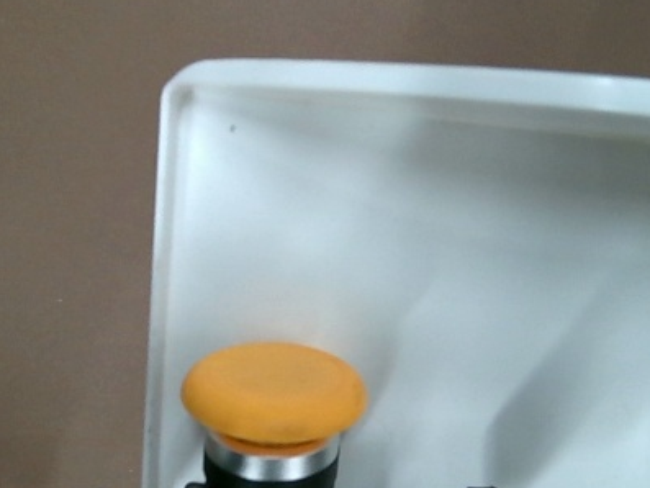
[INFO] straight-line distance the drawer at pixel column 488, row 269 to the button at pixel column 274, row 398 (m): 0.057
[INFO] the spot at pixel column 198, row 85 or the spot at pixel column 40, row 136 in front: spot at pixel column 198, row 85
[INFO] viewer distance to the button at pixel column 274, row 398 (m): 0.130
